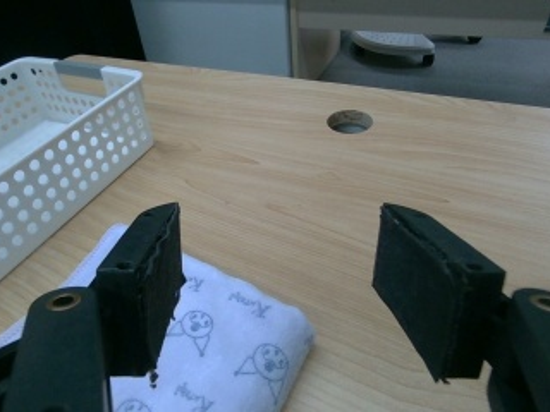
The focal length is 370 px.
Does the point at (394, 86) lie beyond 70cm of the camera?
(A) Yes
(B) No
A
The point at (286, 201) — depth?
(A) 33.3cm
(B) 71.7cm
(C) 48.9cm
A
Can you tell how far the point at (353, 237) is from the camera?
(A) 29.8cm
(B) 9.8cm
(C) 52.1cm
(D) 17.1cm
A
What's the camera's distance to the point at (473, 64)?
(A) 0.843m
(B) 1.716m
B
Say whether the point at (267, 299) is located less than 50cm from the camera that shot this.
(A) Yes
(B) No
A
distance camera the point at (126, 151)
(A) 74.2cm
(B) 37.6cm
B
